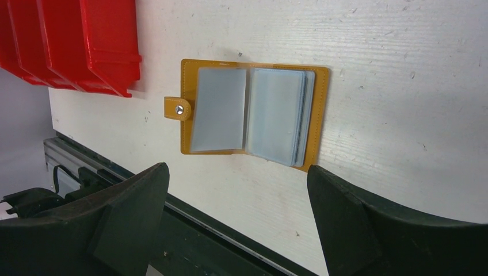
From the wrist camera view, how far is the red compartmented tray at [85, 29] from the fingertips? 28.4 cm
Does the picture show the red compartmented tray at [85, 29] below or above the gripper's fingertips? above
